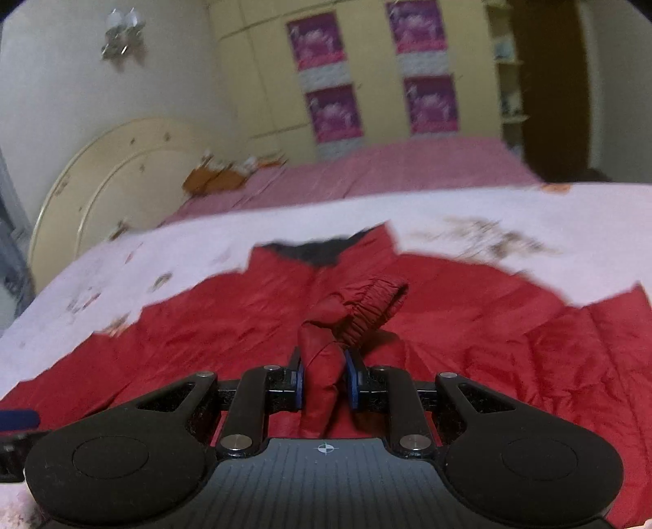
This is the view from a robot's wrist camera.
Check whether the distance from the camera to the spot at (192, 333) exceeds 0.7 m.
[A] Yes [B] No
B

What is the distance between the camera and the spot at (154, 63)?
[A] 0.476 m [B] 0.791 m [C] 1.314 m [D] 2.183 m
C

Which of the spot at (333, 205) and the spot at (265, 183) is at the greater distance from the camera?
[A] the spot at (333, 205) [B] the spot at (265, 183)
B

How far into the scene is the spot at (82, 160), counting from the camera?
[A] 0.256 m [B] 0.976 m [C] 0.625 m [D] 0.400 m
B

